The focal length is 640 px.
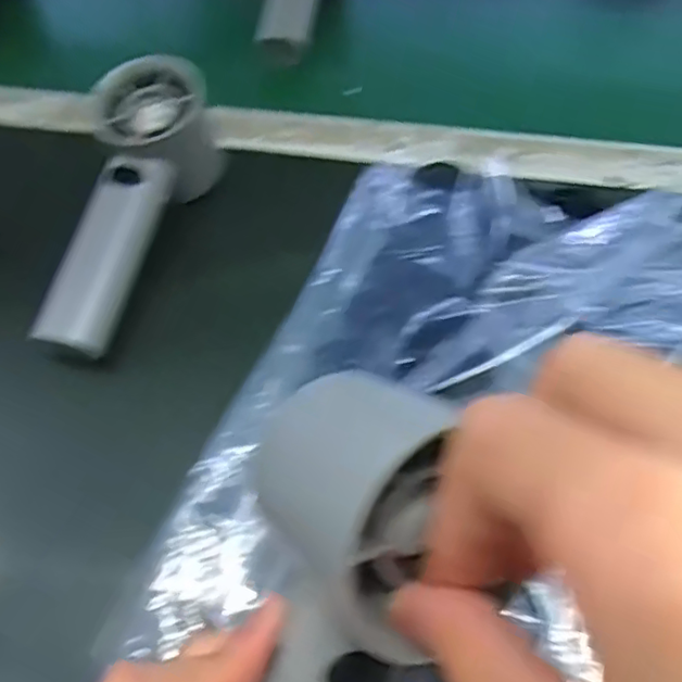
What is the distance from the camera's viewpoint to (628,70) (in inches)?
24.90

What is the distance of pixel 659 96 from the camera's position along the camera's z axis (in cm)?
64.1

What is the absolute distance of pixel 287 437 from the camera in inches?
6.72

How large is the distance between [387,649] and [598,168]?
305 mm

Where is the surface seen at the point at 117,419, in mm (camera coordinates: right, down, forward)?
(-206, 73, 588)

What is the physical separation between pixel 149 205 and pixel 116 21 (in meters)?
1.200

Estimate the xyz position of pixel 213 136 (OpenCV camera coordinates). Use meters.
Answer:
(-0.074, -0.118, 0.367)

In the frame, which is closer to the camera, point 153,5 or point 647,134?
point 647,134

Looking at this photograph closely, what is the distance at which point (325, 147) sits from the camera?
395 mm

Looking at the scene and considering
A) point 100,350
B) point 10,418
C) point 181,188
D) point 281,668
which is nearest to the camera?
point 281,668

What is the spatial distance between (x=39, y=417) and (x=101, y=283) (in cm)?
26.9

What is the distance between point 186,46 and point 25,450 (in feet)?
4.242

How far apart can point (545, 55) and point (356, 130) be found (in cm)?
33.3

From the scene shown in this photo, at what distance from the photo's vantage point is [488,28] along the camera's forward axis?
60.1cm

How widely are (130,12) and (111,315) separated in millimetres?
1263

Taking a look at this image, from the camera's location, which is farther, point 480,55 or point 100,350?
point 480,55

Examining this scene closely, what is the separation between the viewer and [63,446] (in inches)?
21.63

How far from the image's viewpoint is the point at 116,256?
1.027 ft

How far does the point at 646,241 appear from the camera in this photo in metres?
0.288

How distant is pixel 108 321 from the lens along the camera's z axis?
305 millimetres

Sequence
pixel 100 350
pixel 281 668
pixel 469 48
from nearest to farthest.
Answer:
pixel 281 668 → pixel 100 350 → pixel 469 48

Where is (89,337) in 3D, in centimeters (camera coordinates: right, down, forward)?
(-11.7, -0.2, 29.7)
